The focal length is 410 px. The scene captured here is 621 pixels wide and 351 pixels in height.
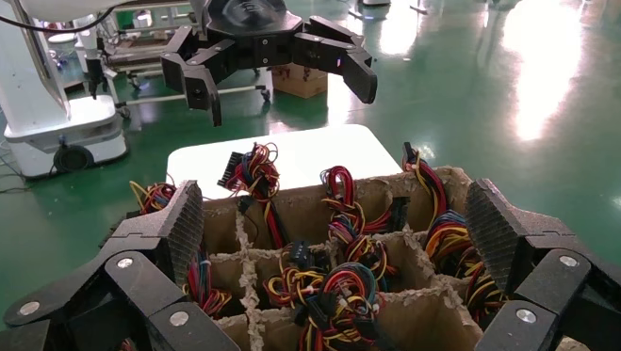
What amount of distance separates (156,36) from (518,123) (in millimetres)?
2904

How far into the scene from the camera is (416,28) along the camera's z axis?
4611mm

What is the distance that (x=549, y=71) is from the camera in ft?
11.413

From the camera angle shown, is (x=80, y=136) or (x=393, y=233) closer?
(x=393, y=233)

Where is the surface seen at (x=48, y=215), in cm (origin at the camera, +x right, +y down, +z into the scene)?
(-132.6, 20.5, 205.0)

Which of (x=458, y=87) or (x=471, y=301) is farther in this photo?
(x=458, y=87)

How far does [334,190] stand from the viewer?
0.503 meters

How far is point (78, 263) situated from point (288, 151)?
4.105ft

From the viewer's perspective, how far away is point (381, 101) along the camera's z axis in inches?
121.39

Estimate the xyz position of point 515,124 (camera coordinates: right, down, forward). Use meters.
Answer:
(1.357, -0.337, 2.718)

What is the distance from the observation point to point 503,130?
266.2 cm

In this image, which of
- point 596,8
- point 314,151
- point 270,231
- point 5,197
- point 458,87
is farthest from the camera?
point 596,8

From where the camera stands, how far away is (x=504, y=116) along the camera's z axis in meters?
2.824

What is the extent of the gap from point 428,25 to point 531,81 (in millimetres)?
1747

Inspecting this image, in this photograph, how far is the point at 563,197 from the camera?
208.1 centimetres

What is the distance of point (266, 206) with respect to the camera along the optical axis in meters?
0.498

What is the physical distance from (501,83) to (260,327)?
3.429 metres

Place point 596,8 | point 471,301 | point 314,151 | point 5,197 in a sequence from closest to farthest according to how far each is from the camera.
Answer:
point 471,301 < point 314,151 < point 5,197 < point 596,8

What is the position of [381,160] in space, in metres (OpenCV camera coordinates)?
(0.179, -0.038, 1.045)

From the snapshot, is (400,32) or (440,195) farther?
(400,32)

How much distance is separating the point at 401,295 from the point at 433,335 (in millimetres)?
60

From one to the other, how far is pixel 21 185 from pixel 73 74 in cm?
189.1

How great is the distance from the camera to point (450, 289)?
1.274 ft
